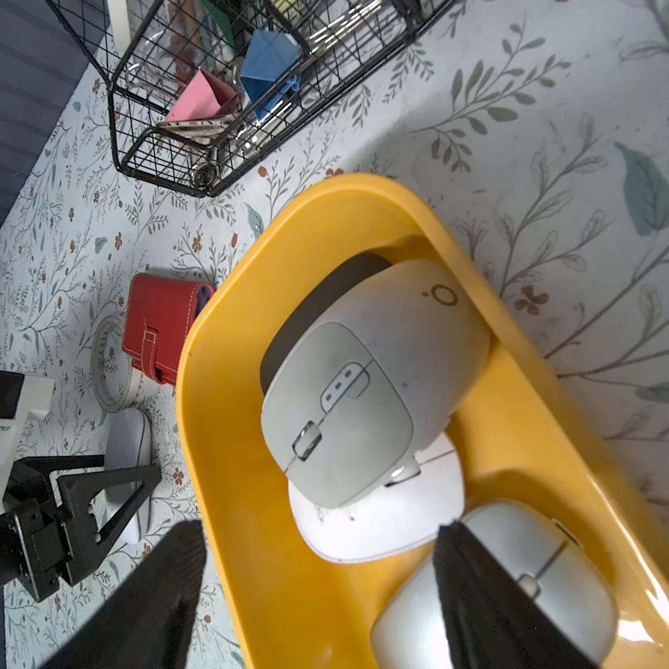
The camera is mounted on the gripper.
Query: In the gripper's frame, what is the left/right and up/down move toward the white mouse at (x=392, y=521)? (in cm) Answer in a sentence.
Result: To center the white mouse at (x=392, y=521) on the tool axis, the gripper moves 3.0 cm to the right and 5.5 cm down.
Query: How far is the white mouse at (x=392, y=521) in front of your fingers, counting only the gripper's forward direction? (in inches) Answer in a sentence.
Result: Only counting the approach direction, the white mouse at (x=392, y=521) is forward of the fingertip plane by 1.9 in.
